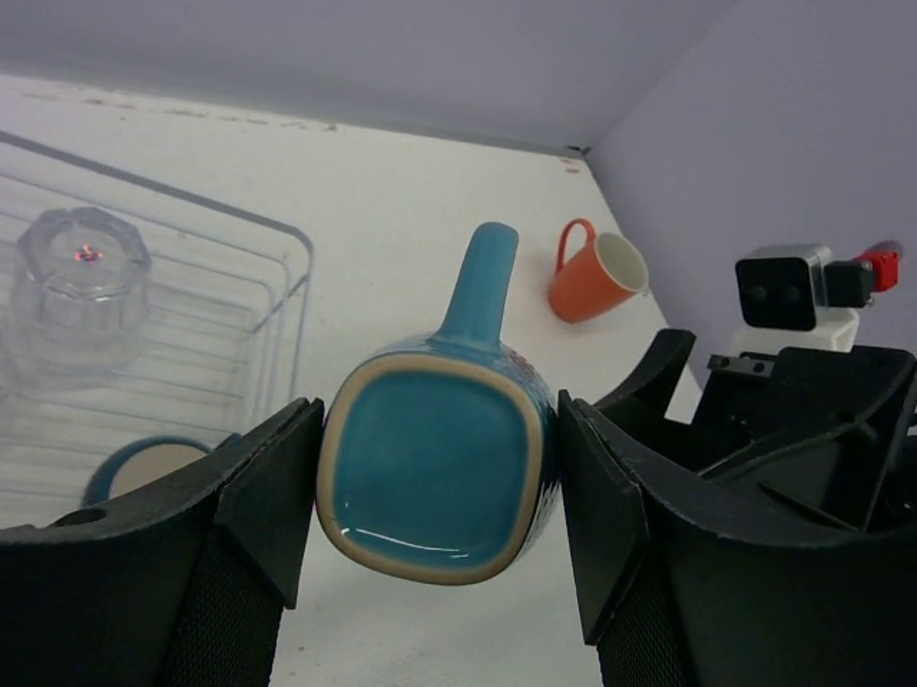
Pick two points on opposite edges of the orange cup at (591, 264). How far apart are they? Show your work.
Actual span ≈ 11.3 cm
Opposite edges: (549, 287), (633, 243)
Span in pixels = √((633 - 549)² + (287 - 243)²) = 95 px
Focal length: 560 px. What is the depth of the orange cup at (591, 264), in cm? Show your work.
Distance = focal length · actual span / span in pixels = 560 · 11.3 / 95 = 66.6 cm
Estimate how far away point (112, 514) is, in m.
0.078
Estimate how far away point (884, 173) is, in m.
0.639
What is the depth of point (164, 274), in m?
0.459
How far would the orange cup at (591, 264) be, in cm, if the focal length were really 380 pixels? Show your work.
Distance = focal length · actual span / span in pixels = 380 · 11.3 / 95 = 45.2 cm
